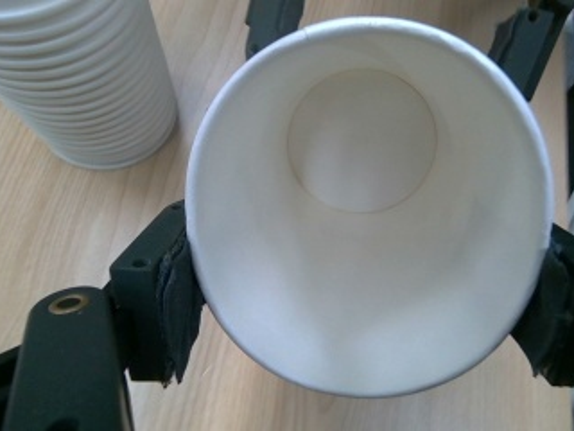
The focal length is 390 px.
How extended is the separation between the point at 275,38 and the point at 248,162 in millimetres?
36

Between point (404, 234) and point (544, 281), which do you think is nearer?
point (544, 281)

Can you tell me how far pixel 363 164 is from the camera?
0.400 feet

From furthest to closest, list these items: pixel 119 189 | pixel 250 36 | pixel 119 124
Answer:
pixel 119 189, pixel 119 124, pixel 250 36

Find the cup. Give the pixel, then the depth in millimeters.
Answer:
(363, 223), 126 millimeters

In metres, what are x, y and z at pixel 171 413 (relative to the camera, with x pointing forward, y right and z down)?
(0.175, -0.051, 0.088)

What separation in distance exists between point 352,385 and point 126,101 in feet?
0.48

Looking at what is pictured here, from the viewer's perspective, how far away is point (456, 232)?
9.4 cm

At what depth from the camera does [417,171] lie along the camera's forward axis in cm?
11.8

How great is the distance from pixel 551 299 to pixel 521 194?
0.02 metres

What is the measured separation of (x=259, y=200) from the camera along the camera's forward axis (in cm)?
10.0

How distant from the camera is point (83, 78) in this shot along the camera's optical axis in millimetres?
143

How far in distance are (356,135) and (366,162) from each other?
10mm

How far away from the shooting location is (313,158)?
0.12m

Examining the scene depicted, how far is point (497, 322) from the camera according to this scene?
7.7 cm

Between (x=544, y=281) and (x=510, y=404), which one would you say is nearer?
(x=544, y=281)

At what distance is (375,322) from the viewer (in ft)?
0.30

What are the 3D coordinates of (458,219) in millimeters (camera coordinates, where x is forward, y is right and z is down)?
(95, 43, 1)
